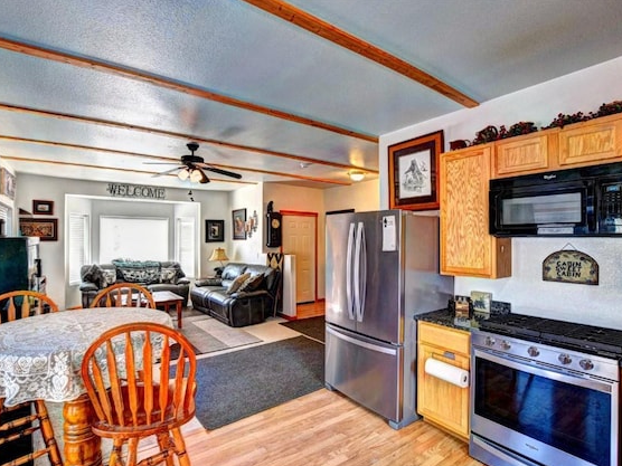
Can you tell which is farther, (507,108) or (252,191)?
(252,191)

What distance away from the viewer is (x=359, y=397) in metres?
2.91

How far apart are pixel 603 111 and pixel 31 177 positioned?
24.7ft

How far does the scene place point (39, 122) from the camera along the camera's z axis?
10.1 feet

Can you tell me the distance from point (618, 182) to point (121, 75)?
3022 millimetres

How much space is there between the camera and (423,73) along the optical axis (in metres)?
2.28

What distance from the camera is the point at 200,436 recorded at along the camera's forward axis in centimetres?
245

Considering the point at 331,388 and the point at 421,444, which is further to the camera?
the point at 331,388

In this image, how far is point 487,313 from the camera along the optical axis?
272 cm

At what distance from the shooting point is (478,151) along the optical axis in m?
2.53

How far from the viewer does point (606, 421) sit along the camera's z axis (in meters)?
1.76

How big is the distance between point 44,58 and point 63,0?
0.66 metres

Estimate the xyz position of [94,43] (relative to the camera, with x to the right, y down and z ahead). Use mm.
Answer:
(-1234, -1083, 1862)

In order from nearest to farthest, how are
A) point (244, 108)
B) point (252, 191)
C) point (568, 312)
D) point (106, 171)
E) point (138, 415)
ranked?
point (138, 415) → point (568, 312) → point (244, 108) → point (106, 171) → point (252, 191)

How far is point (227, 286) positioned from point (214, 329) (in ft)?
4.06

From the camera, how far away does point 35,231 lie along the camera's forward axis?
18.7ft

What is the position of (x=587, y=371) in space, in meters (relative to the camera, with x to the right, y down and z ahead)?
(1.43, 0.72, 1.81)

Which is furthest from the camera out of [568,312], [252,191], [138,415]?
[252,191]

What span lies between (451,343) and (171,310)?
5845 mm

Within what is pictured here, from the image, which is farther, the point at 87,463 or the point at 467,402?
the point at 467,402

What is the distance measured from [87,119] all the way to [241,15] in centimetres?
215

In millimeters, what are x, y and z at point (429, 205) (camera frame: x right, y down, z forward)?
(1083, -258, 3172)

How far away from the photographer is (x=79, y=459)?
1.75 metres
